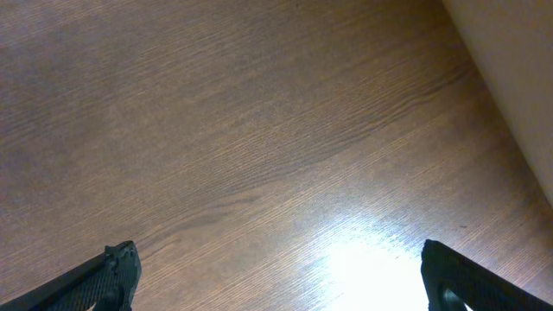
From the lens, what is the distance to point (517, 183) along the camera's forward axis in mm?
400

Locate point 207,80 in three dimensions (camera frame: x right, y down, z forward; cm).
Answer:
(-7.9, -8.8, 33.5)

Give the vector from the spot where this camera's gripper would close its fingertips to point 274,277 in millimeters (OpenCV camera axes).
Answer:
(1, 108, 228)

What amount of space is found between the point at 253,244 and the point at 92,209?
0.582 ft

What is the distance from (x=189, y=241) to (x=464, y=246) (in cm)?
35.6

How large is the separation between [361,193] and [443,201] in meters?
0.12

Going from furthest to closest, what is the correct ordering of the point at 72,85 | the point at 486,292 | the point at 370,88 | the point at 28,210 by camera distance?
the point at 370,88
the point at 72,85
the point at 28,210
the point at 486,292

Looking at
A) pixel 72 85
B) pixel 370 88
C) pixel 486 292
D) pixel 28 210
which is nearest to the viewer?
pixel 486 292

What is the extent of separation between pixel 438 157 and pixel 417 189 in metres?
0.06

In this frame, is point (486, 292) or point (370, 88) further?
point (370, 88)

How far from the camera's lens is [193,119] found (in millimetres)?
327

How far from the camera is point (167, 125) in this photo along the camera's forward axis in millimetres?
320

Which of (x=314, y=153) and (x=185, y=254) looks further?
(x=314, y=153)

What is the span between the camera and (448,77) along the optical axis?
40.0 centimetres

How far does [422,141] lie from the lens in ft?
1.25

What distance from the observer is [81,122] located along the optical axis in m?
0.30

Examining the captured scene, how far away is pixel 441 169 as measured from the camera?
0.38m

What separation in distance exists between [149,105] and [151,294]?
8.14 inches

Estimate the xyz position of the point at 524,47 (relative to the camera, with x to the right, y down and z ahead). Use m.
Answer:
(0.317, -0.135, 0.351)

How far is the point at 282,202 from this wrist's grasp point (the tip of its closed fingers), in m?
0.24

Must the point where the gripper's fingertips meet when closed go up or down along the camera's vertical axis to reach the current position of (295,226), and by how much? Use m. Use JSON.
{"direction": "down", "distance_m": 0.051}

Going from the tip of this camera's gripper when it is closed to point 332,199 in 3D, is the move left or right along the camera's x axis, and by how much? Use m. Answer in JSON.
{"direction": "right", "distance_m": 0.072}

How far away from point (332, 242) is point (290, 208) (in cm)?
6.6

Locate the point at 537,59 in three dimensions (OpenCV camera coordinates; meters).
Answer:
(0.326, -0.118, 0.345)

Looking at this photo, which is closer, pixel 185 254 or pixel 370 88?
pixel 185 254

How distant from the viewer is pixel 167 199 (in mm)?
311

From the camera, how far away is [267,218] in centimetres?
32.9
